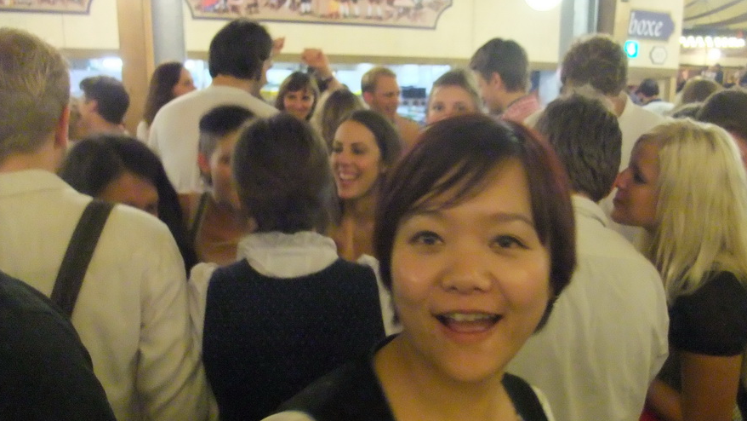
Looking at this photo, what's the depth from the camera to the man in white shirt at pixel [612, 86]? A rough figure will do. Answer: Approx. 3.8 m
